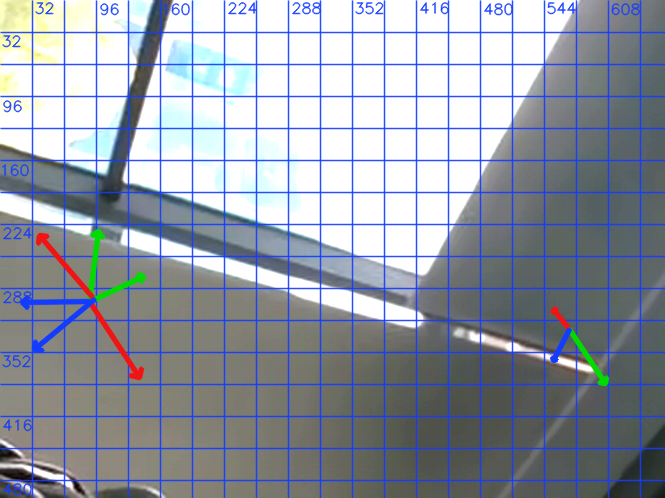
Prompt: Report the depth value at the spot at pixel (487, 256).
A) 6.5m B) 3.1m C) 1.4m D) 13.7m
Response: B) 3.1m

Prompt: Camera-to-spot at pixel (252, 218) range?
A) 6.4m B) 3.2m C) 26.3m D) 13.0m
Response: B) 3.2m

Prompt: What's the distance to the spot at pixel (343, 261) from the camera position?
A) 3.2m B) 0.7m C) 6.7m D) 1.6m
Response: A) 3.2m

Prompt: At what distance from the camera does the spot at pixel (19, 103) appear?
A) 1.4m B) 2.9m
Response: B) 2.9m

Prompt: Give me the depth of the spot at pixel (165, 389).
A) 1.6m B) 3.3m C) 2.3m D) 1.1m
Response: B) 3.3m

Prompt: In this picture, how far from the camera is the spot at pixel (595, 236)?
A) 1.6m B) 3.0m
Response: B) 3.0m

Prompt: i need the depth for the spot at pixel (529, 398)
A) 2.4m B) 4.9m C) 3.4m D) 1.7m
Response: C) 3.4m

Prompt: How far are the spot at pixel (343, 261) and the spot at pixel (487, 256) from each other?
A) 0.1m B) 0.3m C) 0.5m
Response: C) 0.5m

